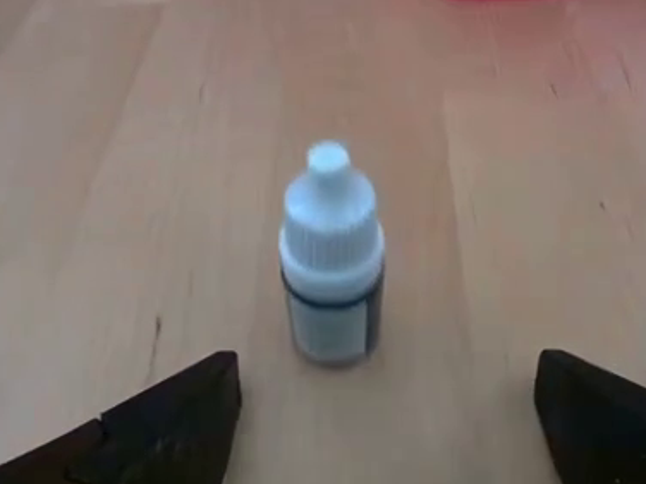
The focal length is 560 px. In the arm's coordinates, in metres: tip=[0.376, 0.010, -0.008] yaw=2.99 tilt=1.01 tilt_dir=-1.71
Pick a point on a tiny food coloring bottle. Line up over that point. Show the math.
Tiny food coloring bottle: pixel (332, 261)
Spot straight below the gripper: (393, 379)
Error right in the picture ≈ -0.011 m
Error up in the picture ≈ 0.004 m
Picture right, in the arm's axes = (cos(yaw), sin(yaw)) = (cos(2.99), sin(2.99)) = (-0.989, 0.151)
Picture up, in the arm's axes = (-sin(yaw), cos(yaw)) = (-0.151, -0.989)
Move = error right · picture right + error up · picture up = -0.011 · (-0.989, 0.151) + 0.004 · (-0.151, -0.989) = (0.010, -0.006) m
New position = tip + move = (0.376, 0.010) + (0.010, -0.006) = (0.386, 0.004) m
Distance to move = √(0.010² + (-0.006)²) = 0.012 m
Lined up to begin with (within 0.02 m)? 0.012 < 0.02, so yes
